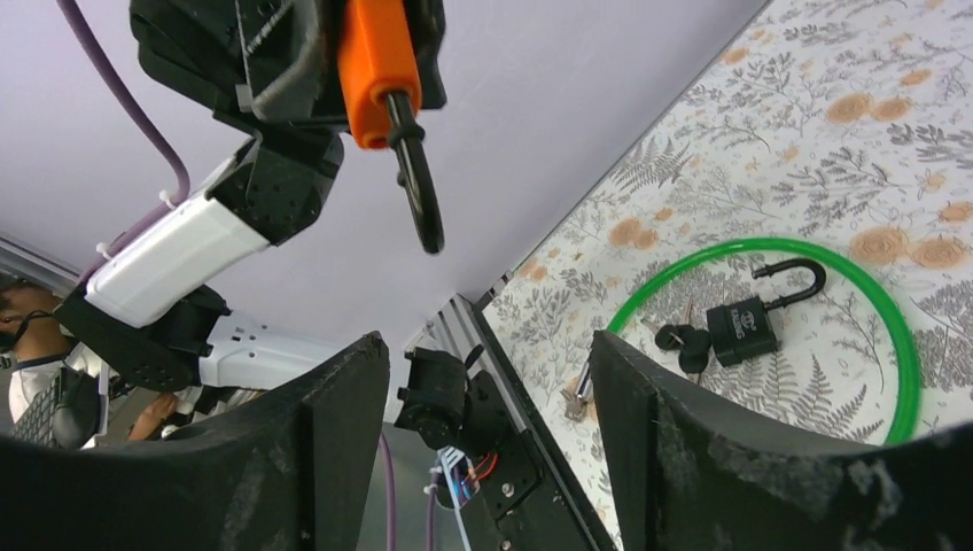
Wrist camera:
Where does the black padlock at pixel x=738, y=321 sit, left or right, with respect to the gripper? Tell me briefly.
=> Easy: right.
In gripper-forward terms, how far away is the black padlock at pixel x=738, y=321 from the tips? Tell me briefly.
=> Roughly 17 centimetres ahead of the tips.
